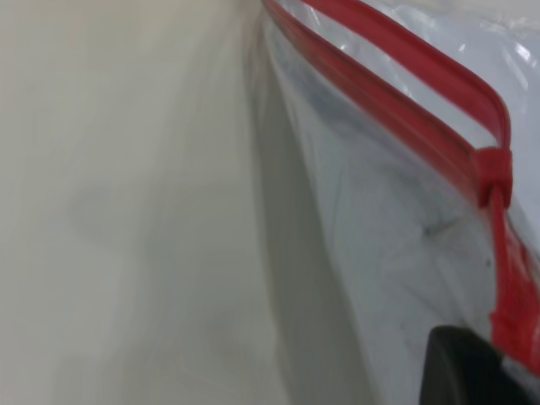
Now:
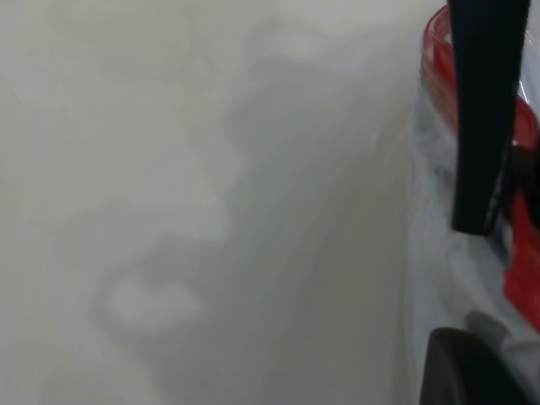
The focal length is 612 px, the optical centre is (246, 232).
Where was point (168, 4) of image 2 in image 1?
out of view
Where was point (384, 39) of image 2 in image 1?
out of view
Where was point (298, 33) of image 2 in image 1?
out of view
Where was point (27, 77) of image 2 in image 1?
out of view
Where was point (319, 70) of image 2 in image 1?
out of view
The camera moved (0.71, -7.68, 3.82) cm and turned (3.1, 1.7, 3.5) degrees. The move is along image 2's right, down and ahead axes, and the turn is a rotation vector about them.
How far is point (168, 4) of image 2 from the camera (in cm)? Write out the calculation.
Same point in image 1: out of view, so can't triangulate
Depth ≈ 39.7 cm
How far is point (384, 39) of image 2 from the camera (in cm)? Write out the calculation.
Same point in image 1: out of view, so can't triangulate
Depth ≈ 38.3 cm
